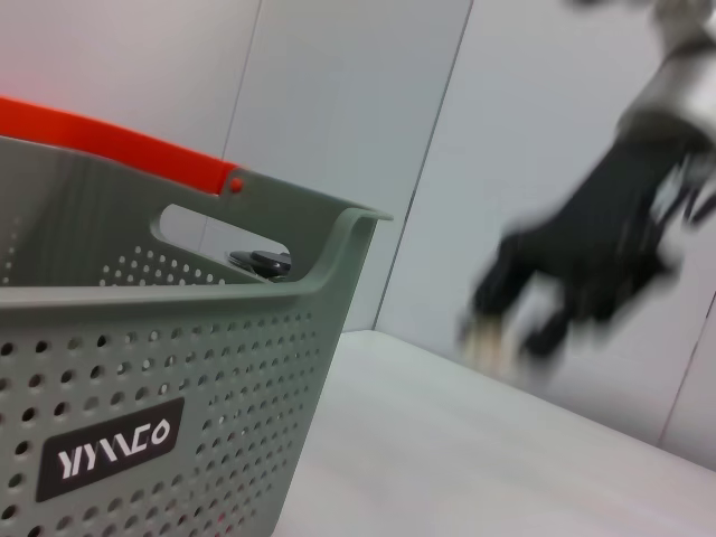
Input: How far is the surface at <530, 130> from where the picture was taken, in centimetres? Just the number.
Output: 86.7
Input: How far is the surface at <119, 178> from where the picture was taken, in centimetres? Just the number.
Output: 45.8
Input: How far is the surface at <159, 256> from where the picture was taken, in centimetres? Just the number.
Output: 45.1
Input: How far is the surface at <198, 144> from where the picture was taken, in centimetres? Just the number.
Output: 57.7
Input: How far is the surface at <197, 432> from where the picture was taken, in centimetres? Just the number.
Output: 26.2
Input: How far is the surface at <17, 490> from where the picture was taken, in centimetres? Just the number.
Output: 19.6
